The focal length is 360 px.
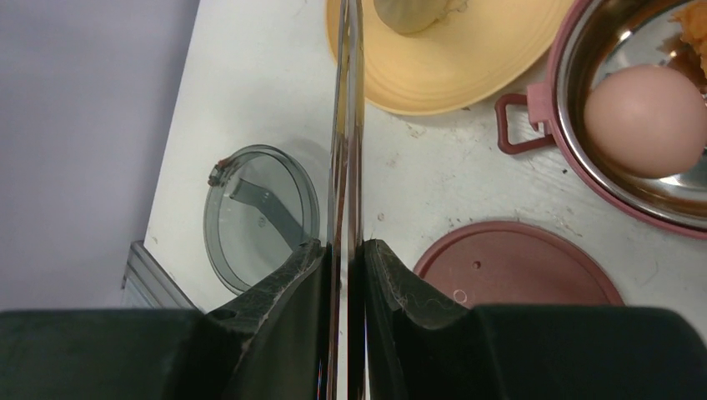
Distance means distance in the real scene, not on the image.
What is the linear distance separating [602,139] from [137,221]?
60.6cm

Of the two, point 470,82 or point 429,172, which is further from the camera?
point 429,172

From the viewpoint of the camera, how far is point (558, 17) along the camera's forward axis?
217 mm

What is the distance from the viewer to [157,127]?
20.52 inches

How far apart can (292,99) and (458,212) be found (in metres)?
0.207

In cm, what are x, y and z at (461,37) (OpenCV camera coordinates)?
(8.1, -12.0, 26.5)

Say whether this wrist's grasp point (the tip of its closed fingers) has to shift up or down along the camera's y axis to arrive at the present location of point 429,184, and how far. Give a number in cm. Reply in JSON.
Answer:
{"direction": "up", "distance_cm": 3.0}

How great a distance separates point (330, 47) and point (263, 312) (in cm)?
28.1

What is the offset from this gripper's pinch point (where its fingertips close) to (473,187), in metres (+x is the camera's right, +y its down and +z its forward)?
(0.093, -0.027, 0.116)

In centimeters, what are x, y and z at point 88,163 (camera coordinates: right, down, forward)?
(-34.9, -4.7, 47.6)

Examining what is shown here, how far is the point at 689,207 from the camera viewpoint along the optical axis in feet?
0.594

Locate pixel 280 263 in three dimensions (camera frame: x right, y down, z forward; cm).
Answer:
(-7.4, 6.7, 38.0)

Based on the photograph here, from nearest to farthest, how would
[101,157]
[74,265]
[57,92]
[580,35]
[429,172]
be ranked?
[580,35] → [429,172] → [57,92] → [101,157] → [74,265]

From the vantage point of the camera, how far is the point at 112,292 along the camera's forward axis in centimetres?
59.8

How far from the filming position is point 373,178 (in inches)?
12.45

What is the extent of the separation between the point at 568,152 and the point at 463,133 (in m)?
0.098

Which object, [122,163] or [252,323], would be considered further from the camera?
[122,163]

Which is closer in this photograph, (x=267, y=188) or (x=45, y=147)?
(x=267, y=188)

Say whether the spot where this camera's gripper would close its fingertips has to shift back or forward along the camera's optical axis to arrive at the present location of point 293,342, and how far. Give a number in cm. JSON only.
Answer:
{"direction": "back", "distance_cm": 7.5}

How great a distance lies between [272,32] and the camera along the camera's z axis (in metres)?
0.390

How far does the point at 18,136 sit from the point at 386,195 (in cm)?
42.9

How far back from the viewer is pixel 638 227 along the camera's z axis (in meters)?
0.210

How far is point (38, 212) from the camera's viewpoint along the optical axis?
0.459m

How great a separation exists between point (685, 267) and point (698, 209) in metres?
0.038

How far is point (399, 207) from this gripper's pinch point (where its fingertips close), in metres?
0.159

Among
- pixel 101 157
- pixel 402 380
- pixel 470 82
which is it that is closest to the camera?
pixel 402 380

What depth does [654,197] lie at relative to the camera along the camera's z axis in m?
0.185
